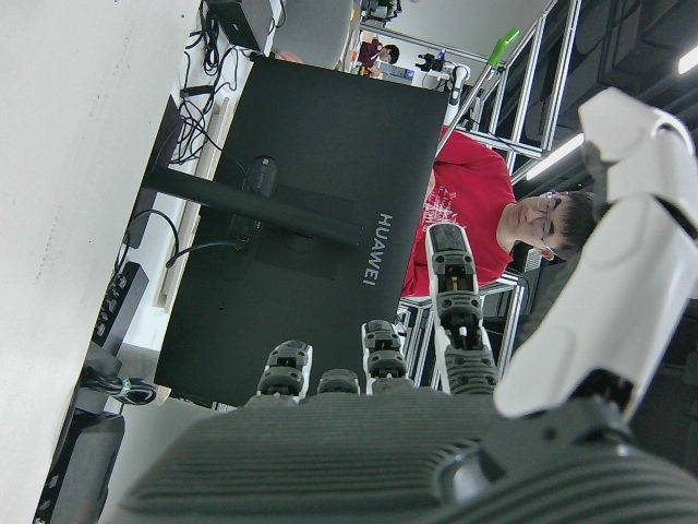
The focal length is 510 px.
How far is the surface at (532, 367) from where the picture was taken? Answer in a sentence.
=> In this image, the depth of the surface at (532, 367) is roughly 3.8 inches.
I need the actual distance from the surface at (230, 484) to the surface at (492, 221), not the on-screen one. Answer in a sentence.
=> The real-world distance between the surface at (230, 484) and the surface at (492, 221) is approximately 60.2 inches.
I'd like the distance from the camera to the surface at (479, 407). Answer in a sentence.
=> The surface at (479, 407) appears at a camera distance of 4.3 inches.
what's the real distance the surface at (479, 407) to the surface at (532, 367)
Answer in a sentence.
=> The distance from the surface at (479, 407) to the surface at (532, 367) is 0.8 inches.
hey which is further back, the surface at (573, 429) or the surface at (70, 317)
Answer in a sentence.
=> When the surface at (573, 429) and the surface at (70, 317) are compared by camera distance, the farther is the surface at (70, 317).
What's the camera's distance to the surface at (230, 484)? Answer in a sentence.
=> From the viewpoint of this photo, the surface at (230, 484) is 3.7 inches away.
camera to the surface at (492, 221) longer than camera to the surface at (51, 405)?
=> Yes.
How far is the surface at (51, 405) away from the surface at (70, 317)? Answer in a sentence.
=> Measured in 3D, the distance from the surface at (51, 405) to the surface at (70, 317) is 3.6 inches.
